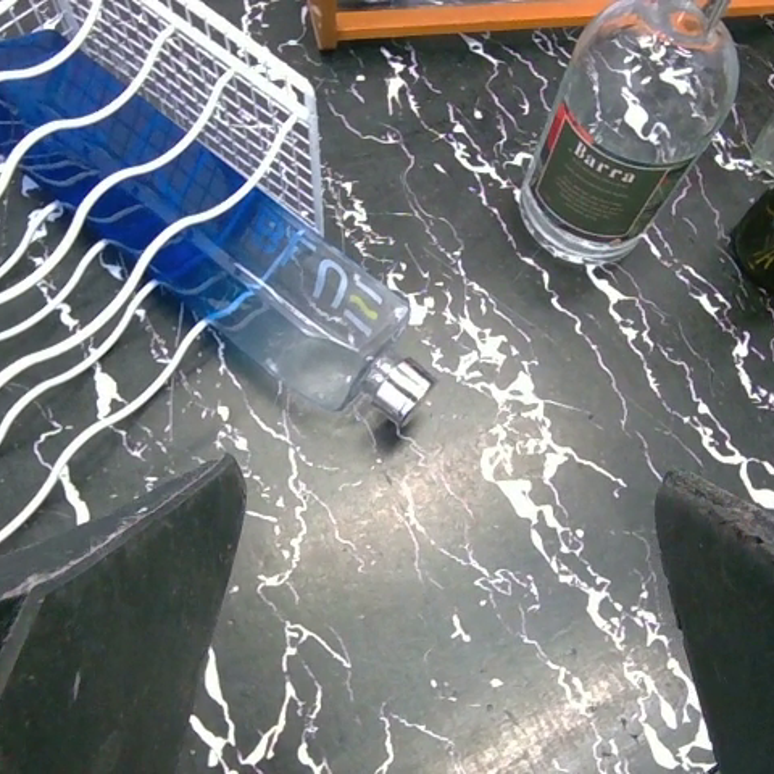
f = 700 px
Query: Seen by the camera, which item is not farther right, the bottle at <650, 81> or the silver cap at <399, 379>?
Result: the silver cap
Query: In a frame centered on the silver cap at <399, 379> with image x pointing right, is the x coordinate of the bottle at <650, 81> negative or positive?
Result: positive
